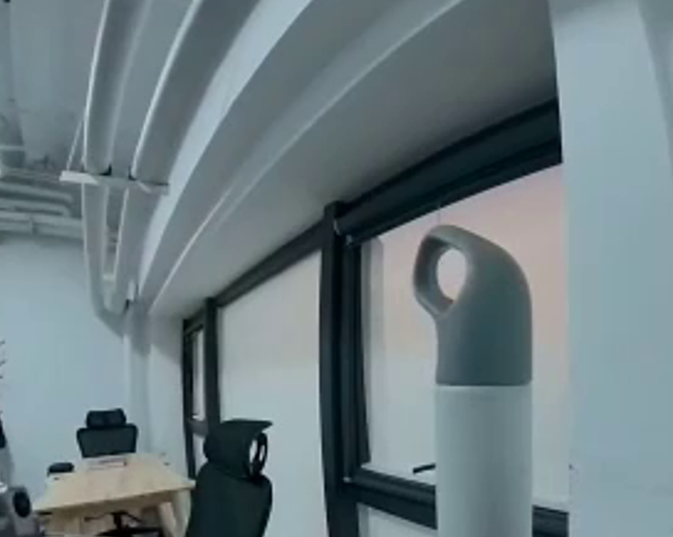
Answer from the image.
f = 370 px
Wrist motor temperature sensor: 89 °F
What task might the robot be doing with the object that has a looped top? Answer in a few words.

Possibly handling a bottle

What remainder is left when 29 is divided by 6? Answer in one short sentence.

The remainder is 5.

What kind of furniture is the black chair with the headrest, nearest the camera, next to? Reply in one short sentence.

The black chair is next to a wooden table.

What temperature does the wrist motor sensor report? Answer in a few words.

89 °F

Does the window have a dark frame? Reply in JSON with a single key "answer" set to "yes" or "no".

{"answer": "yes"}

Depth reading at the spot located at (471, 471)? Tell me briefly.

About 69mm from the camera.

